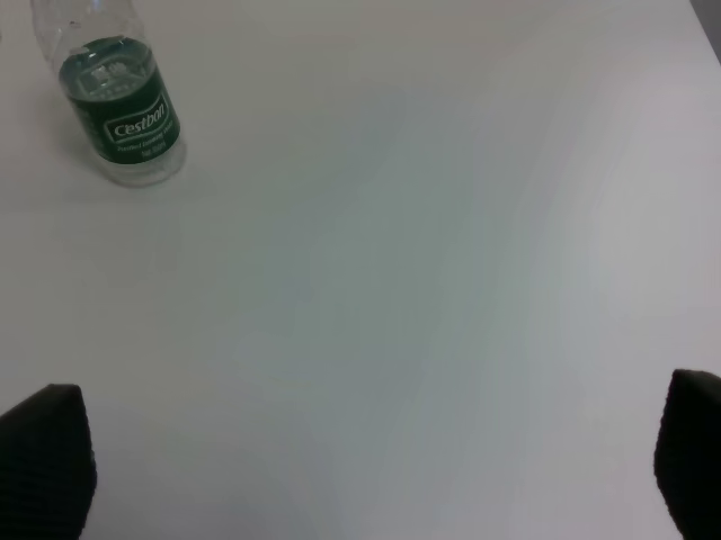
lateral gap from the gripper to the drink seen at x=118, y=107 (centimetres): 13.5 to the left
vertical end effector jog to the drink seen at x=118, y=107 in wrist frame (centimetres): 1.5 up
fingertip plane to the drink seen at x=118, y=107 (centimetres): 28.5
